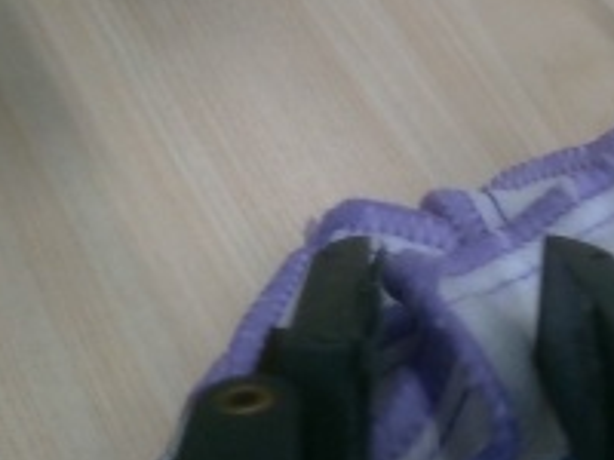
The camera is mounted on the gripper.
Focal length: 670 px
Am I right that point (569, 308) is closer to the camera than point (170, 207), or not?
yes
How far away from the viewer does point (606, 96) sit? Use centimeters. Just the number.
18.1
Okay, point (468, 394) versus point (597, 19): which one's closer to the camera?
point (468, 394)
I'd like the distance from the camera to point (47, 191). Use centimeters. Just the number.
16.5
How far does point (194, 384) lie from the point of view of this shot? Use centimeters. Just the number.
14.6
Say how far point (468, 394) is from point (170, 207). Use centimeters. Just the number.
9.7
